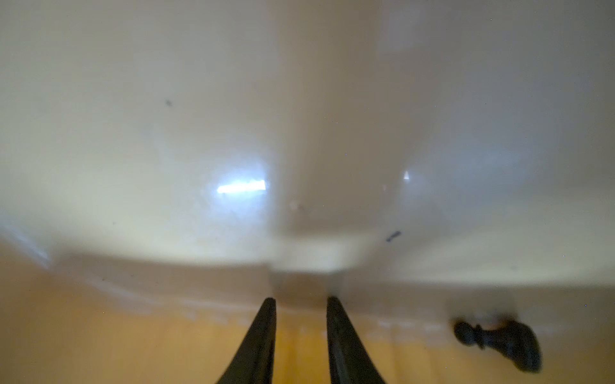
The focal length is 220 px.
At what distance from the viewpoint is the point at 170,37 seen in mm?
37

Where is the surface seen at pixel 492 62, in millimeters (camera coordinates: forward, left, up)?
(36, -32, 19)

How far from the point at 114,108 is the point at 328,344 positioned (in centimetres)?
10.7

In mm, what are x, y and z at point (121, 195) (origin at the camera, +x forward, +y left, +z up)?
(61, 50, -2)

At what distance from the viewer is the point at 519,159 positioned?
4.5 cm

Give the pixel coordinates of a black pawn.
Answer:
(499, 342)

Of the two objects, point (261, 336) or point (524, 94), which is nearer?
point (524, 94)

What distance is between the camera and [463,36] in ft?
0.113

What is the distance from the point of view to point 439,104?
0.133 ft

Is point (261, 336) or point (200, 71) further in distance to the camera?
point (261, 336)

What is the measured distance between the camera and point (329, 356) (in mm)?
88

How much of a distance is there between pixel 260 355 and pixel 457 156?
73mm

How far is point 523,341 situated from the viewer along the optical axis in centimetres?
7.8

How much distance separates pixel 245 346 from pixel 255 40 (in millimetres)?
77

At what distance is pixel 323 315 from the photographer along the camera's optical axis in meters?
0.099

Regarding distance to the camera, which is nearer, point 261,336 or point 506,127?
point 506,127

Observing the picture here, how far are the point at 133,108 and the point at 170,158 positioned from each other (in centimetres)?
1.2

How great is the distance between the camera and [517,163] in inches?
1.79
